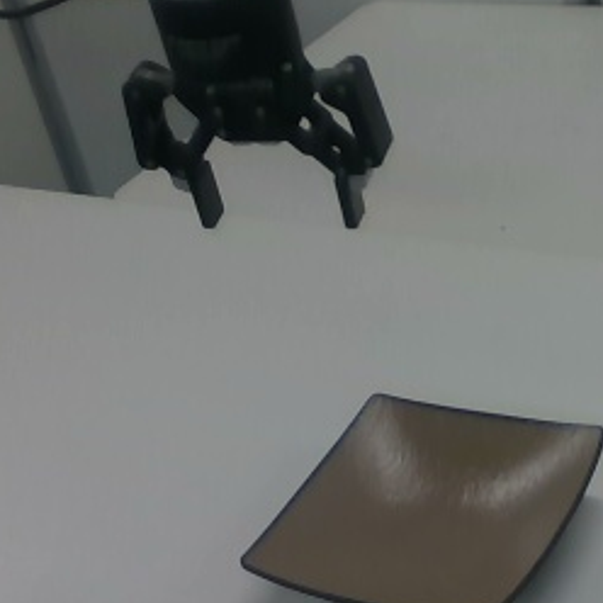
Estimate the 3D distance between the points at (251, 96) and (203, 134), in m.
0.04
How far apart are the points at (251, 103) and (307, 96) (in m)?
0.03
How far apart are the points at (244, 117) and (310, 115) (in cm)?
4.0
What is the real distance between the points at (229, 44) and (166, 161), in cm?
12.0
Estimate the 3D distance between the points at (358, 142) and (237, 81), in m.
0.08
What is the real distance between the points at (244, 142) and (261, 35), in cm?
8.3
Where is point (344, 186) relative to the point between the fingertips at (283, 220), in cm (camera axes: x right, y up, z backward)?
4.0, 1.7, 4.0
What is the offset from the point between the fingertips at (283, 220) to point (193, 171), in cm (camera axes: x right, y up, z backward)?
-5.0, 2.7, 2.5
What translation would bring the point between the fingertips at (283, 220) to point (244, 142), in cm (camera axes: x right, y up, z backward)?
-1.7, 4.2, 4.5
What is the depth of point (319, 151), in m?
0.84
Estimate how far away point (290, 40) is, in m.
0.81
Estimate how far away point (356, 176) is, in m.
0.85
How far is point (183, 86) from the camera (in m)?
0.83
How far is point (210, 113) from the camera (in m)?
0.83
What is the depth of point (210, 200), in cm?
89.4
